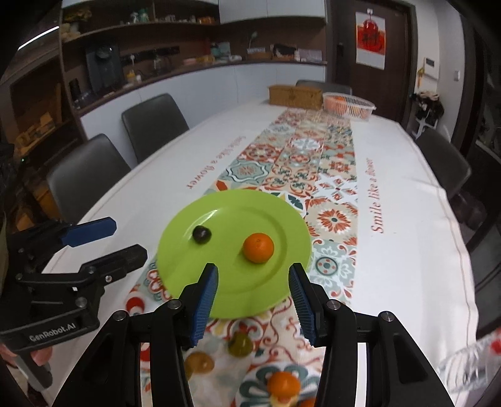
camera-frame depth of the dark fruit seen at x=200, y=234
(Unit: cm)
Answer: 26.8 cm
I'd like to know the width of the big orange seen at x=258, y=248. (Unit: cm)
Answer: 4.0 cm
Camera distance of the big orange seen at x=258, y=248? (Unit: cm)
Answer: 23.6 cm
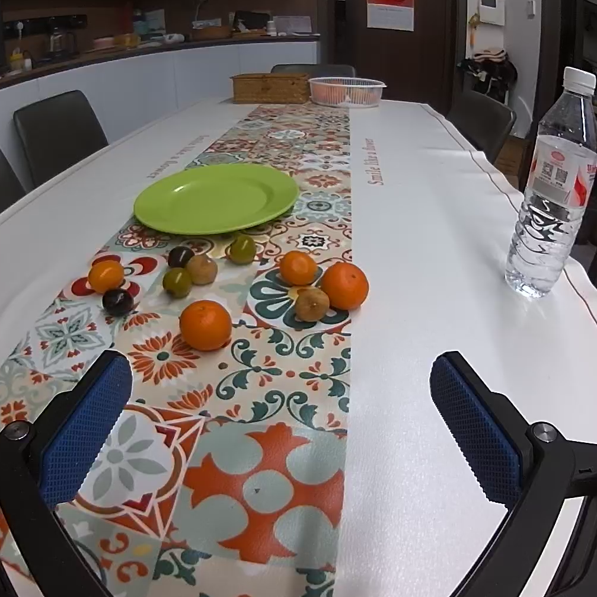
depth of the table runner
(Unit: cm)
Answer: 16.8 cm
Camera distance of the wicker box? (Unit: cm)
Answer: 116.0 cm
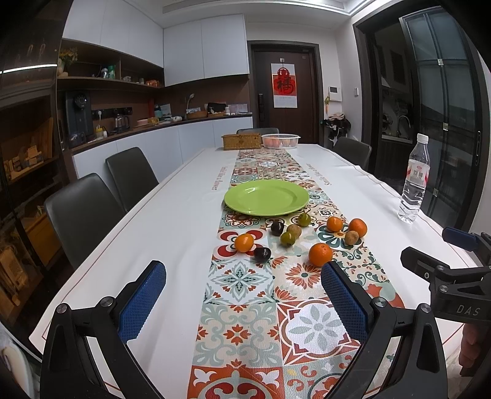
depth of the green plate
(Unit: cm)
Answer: 50.6 cm
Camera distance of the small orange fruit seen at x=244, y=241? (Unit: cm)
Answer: 31.4 cm
